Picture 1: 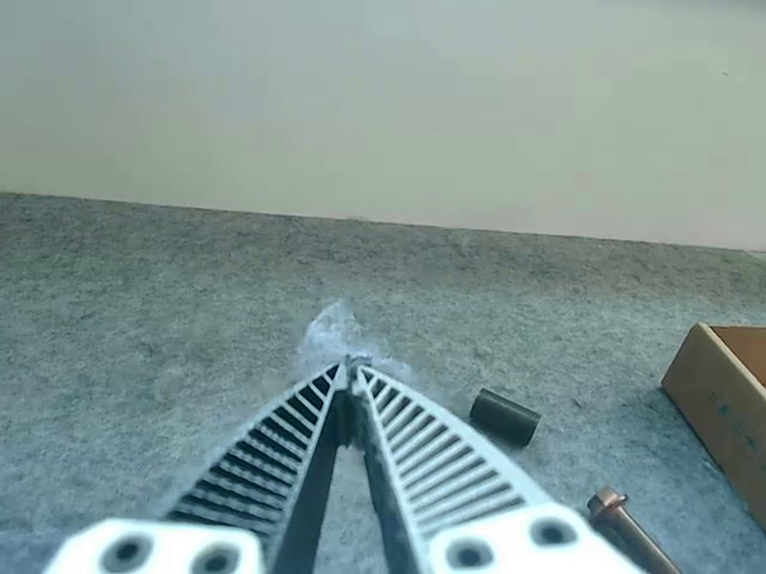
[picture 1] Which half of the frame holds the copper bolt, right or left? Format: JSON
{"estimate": "right"}
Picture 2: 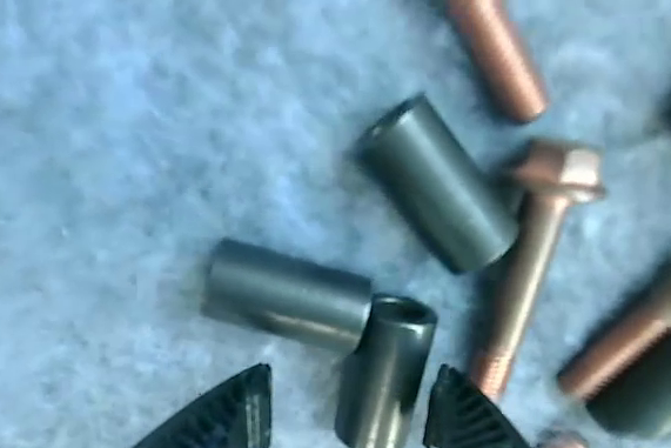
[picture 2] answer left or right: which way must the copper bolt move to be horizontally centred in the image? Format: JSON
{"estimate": "left"}
